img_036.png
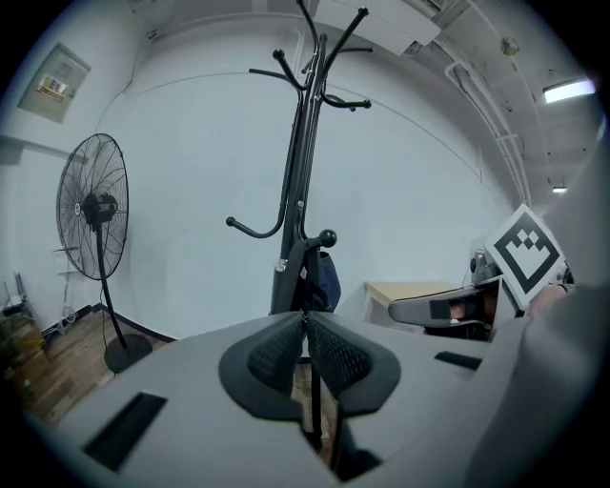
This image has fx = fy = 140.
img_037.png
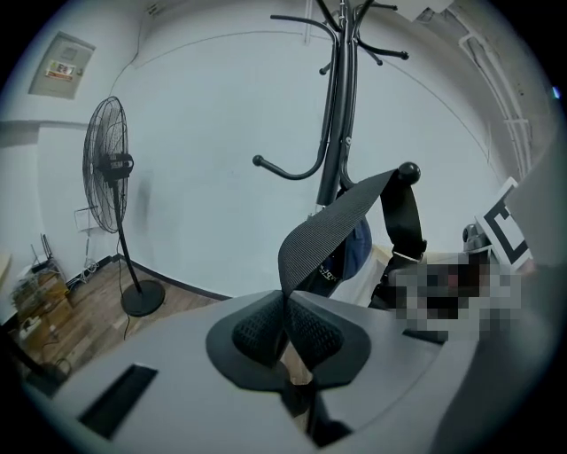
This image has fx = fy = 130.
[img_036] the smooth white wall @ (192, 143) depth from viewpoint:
69.8 centimeters.
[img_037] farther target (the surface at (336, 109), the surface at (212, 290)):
The surface at (212, 290).
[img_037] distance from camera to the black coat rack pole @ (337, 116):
17.9 centimeters.
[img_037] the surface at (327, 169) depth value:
21.1 centimeters.
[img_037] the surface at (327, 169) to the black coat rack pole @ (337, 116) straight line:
9.5 centimeters.
